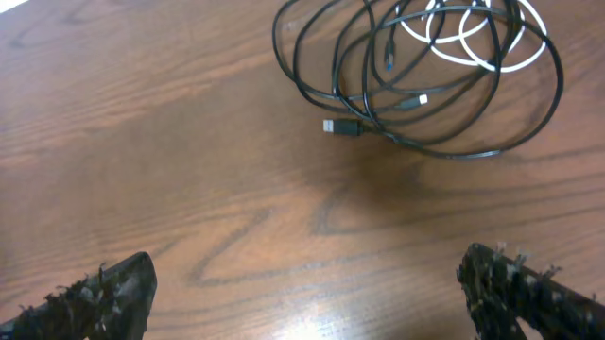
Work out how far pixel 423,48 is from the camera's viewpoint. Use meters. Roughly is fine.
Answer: 0.34 meters
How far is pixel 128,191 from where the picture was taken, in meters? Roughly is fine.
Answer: 0.37 meters
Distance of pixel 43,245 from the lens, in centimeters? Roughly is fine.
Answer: 37 centimeters
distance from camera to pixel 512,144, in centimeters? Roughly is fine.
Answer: 28 centimeters
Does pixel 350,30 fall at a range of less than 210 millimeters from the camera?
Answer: no
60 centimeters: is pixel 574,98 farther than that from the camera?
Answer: no
